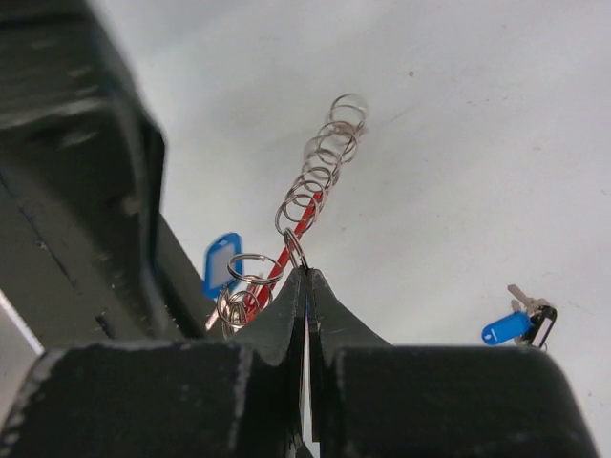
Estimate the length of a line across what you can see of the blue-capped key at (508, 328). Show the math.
True size ≈ 4.8 cm
Endpoints: (483, 339), (529, 319)
Size in pixels = √((529 − 483)² + (339 − 319)²) = 50 px
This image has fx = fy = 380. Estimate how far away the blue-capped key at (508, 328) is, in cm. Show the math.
Depth = focal length × true size / size in pixels = 380 × 4.8 / 50 = 36.5 cm
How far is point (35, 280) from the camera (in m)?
0.327
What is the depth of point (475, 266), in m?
0.350
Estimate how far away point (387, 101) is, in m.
0.317
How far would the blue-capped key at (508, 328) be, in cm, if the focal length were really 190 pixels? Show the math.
Depth = focal length × true size / size in pixels = 190 × 4.8 / 50 = 18.2 cm
